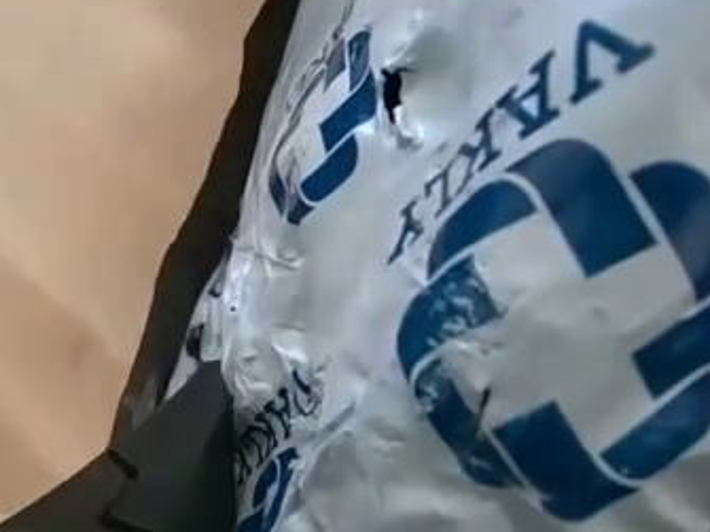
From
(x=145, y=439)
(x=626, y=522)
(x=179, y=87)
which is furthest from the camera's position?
(x=179, y=87)

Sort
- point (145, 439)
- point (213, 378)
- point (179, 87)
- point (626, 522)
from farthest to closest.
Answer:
point (179, 87) → point (213, 378) → point (145, 439) → point (626, 522)

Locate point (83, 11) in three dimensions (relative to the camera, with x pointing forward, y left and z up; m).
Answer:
(0.206, 0.083, 0.078)

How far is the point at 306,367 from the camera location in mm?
76

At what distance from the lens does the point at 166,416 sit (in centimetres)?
8.3

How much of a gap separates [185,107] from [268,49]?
30mm

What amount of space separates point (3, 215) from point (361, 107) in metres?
0.18

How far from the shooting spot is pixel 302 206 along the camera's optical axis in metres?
0.08

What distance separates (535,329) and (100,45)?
0.615 ft

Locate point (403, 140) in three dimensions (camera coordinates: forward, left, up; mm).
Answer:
(72, -5, 13)

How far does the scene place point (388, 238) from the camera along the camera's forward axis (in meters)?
0.07

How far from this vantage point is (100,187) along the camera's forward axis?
0.664 ft

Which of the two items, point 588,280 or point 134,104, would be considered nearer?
point 588,280

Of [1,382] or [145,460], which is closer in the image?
[145,460]

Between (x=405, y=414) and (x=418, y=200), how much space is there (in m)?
0.02

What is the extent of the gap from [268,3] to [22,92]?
0.09m

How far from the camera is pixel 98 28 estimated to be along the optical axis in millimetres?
204

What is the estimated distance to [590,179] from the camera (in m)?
0.06

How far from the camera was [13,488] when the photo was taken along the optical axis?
0.704ft

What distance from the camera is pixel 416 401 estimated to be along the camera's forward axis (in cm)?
6.2

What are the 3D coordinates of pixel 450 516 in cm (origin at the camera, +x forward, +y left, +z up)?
(5.9, -0.8, -2.1)

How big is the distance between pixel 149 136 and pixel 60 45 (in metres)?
0.05

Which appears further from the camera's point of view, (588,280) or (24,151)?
(24,151)
